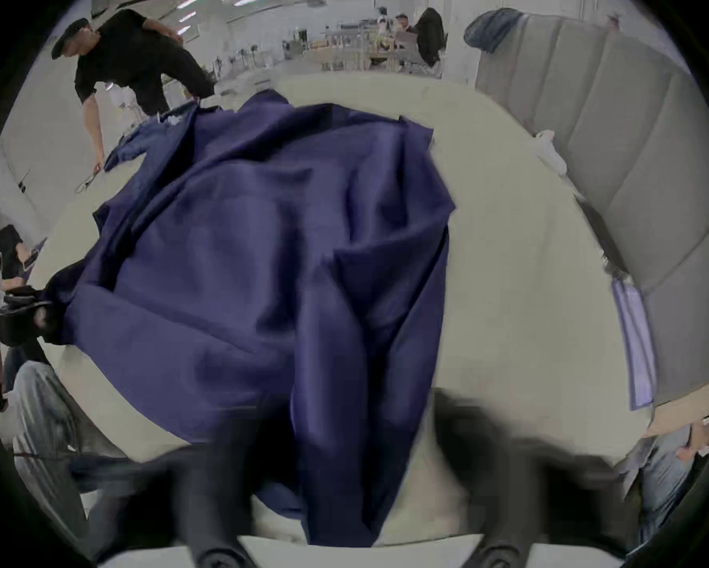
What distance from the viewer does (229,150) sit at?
0.213 m

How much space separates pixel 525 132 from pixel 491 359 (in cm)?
60.4

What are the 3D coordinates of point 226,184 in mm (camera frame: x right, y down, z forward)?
(-134, -105, 199)

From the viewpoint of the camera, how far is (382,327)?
144 mm

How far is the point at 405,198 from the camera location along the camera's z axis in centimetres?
20.6

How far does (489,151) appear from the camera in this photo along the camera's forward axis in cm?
28.5

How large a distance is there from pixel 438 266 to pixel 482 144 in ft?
0.971

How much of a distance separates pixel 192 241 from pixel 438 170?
0.280m

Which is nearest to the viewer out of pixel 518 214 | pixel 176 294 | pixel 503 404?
pixel 503 404

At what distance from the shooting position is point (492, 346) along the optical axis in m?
0.143

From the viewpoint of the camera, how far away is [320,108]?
24.8 centimetres

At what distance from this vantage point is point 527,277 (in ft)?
0.563

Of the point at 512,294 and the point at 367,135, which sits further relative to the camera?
the point at 367,135

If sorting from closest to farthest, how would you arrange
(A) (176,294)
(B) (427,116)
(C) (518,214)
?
(A) (176,294) → (C) (518,214) → (B) (427,116)

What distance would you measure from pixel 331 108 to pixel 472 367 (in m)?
0.345

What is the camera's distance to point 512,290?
0.165 meters

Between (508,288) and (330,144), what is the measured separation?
24.3 centimetres

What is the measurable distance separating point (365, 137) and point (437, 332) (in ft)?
0.768

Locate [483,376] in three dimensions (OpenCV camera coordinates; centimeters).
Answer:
(9.0, 6.4, 13.3)

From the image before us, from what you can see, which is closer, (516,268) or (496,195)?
(516,268)

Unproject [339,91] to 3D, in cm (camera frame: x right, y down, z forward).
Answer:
(-4.0, -49.0, 44.4)

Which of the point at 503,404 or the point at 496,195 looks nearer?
the point at 503,404

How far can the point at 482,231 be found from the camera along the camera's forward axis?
197 mm
